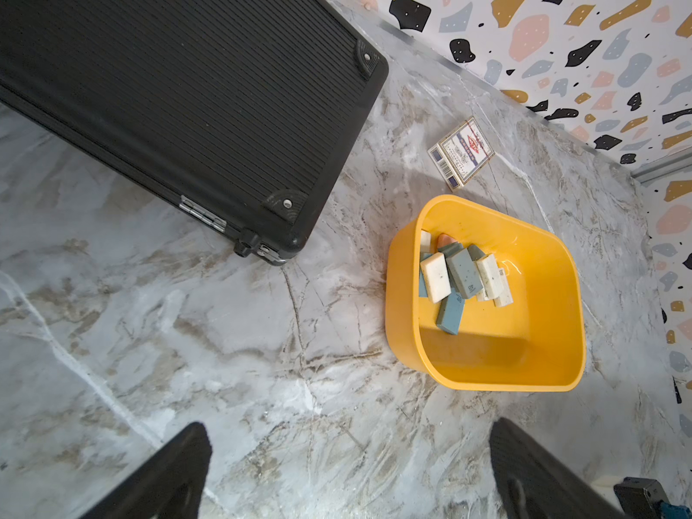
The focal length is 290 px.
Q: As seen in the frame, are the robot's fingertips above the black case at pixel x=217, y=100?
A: No.
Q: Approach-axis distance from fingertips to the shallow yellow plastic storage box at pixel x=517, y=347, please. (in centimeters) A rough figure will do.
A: That'd be 22 cm.
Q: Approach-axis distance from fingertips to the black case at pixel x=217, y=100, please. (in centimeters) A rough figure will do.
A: That'd be 16 cm.
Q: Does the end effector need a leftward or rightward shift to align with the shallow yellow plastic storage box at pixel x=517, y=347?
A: It's right for the shallow yellow plastic storage box at pixel x=517, y=347.
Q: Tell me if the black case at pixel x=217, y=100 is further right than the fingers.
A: No.
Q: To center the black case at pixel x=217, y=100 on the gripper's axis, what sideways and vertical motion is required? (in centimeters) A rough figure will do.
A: The in-plane displacement from the gripper axis to the black case at pixel x=217, y=100 amounts to 9 cm to the left and 9 cm up.
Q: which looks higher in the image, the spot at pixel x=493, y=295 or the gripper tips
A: The spot at pixel x=493, y=295 is higher in the image.
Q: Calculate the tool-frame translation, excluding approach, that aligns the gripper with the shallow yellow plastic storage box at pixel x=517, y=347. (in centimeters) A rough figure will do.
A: In the gripper frame, pointing the fingers straight at the shallow yellow plastic storage box at pixel x=517, y=347 calls for a shift of 21 cm to the right and 16 cm down.
